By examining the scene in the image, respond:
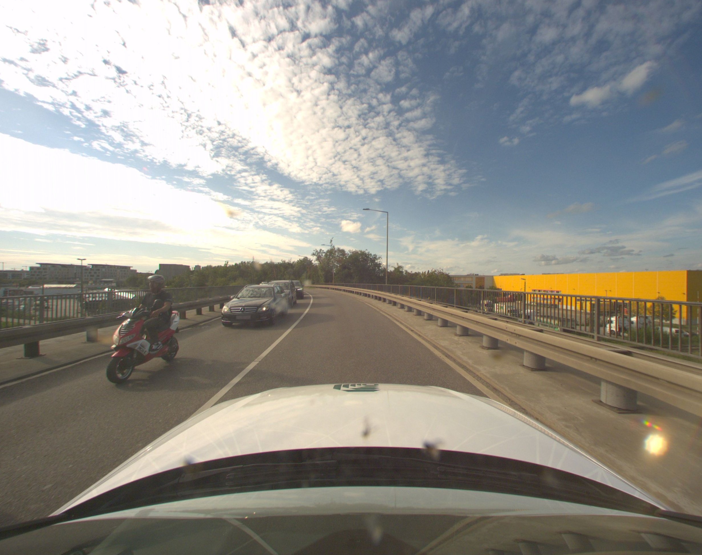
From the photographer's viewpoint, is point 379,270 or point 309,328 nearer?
point 309,328

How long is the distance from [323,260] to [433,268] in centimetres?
2678

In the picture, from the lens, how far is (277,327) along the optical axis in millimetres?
9252

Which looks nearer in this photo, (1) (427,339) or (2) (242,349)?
(2) (242,349)

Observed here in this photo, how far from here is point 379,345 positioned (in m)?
6.39

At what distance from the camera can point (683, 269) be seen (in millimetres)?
69514

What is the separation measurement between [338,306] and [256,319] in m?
7.41

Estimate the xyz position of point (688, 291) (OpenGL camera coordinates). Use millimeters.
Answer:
(83918, -3450, -68480)

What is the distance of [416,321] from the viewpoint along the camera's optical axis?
9.30 m

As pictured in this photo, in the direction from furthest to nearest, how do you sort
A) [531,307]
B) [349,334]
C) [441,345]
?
1. [531,307]
2. [349,334]
3. [441,345]

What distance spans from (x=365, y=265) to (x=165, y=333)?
53.3 metres

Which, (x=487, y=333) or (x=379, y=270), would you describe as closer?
(x=487, y=333)

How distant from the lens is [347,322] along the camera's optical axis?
32.8ft

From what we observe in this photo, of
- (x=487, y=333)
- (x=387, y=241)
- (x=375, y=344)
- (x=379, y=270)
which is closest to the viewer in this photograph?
(x=487, y=333)

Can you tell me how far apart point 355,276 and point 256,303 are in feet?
154

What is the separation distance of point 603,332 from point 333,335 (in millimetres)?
6216

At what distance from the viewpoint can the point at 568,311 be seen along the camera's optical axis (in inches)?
275

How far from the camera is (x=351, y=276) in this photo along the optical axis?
59.7 meters

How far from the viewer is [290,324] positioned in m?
9.76

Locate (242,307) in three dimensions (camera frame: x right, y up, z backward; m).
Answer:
(-3.66, -1.01, -9.36)

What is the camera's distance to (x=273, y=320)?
10036 mm

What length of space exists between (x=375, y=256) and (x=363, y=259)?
9.97ft

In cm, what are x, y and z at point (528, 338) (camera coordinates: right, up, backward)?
(260, -88, -405)
